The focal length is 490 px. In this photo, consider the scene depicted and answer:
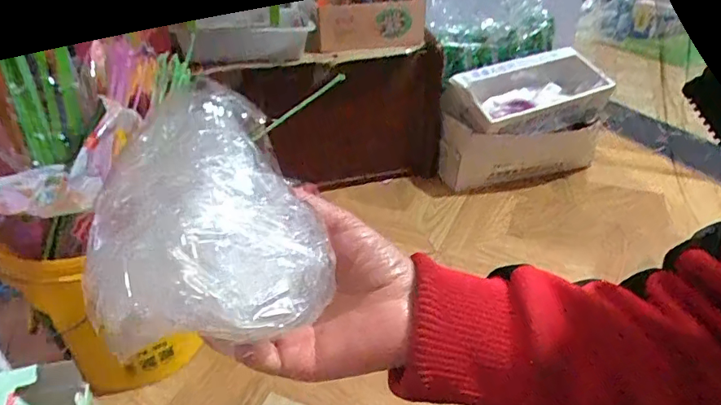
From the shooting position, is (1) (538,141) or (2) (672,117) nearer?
(1) (538,141)

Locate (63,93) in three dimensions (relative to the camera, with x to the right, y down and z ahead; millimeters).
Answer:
(-436, -161, 714)

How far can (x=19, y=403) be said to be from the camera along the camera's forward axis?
496 mm

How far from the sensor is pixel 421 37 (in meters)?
1.041

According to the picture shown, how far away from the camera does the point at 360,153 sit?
3.672 feet

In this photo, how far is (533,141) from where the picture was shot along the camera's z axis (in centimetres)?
110.7

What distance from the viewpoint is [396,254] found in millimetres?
277

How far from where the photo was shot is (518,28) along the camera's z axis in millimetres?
1146

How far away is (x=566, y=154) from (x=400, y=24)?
1.711ft

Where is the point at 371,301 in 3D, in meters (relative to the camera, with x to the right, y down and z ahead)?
(0.006, 0.054, 0.266)

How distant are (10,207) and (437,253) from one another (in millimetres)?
721

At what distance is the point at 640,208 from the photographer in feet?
3.414

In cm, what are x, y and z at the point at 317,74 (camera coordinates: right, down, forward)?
(-7.8, -23.5, 89.0)

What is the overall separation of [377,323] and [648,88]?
166.5 centimetres

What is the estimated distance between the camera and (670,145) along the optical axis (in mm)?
1264

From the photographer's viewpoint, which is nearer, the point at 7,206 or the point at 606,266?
the point at 7,206

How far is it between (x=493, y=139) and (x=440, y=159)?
0.506 feet

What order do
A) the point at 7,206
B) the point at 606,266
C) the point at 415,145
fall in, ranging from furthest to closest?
the point at 415,145
the point at 606,266
the point at 7,206

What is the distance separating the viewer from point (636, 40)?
6.063 feet

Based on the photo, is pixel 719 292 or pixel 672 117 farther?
pixel 672 117

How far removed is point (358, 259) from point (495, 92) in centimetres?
97.8

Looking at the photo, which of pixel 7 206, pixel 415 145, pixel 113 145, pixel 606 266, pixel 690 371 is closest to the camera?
pixel 690 371

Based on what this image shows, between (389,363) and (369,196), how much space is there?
0.886 meters
